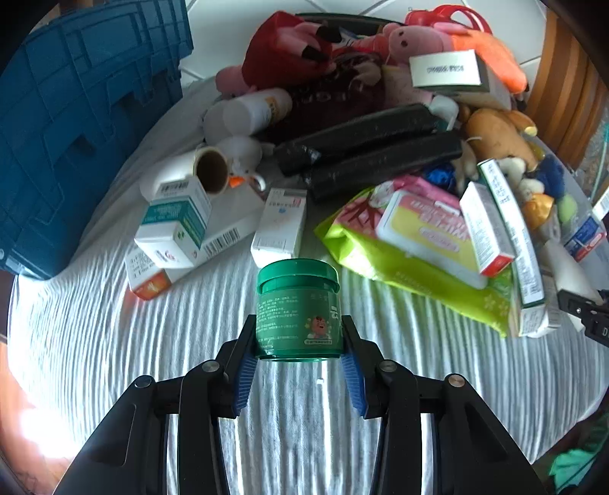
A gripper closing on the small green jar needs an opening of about 36 mm.
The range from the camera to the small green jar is 94 mm.
